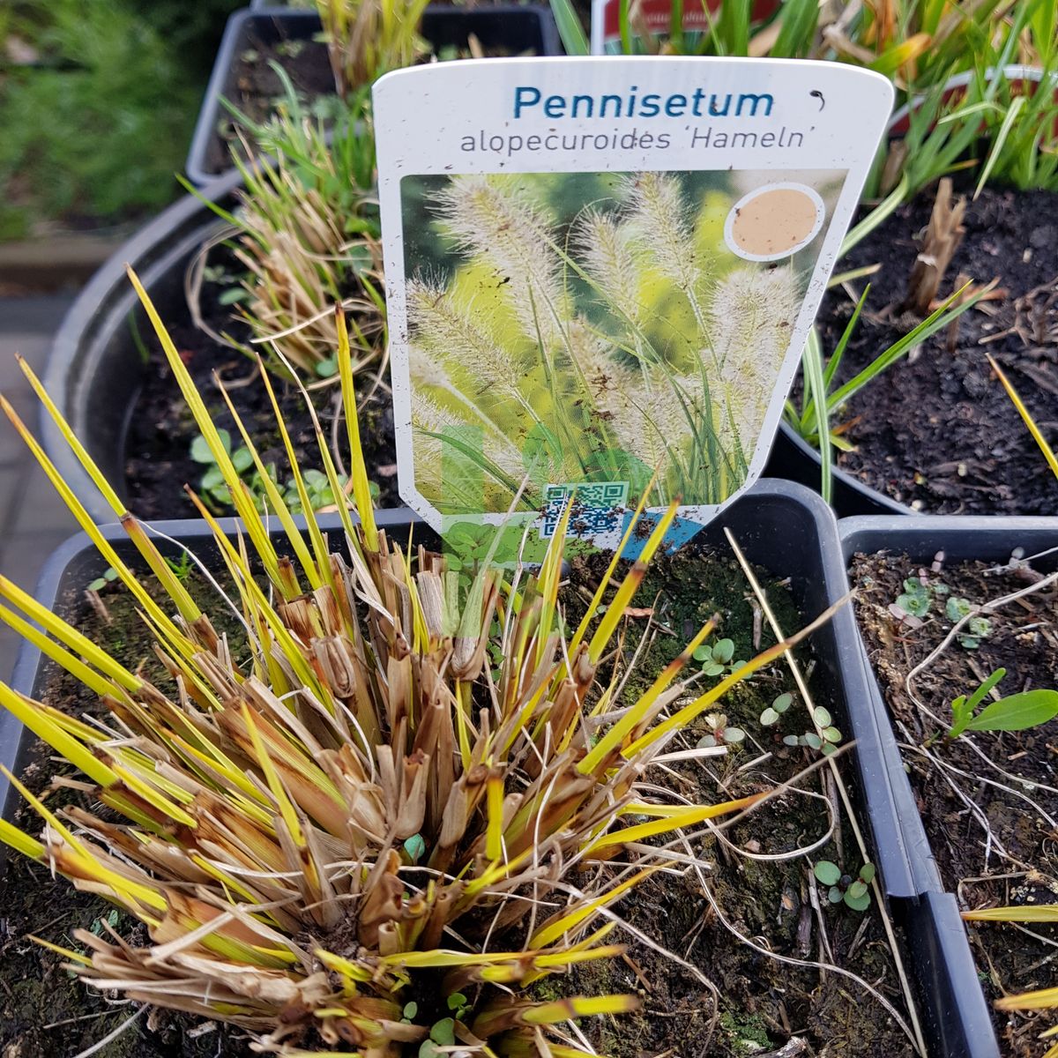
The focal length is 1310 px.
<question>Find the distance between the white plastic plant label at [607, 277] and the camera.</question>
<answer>I'd say 18.4 centimetres.</answer>
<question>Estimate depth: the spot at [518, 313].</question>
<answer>About 18.7 centimetres from the camera.</answer>
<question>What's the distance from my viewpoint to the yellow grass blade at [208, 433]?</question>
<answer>The depth is 17.3 centimetres.</answer>
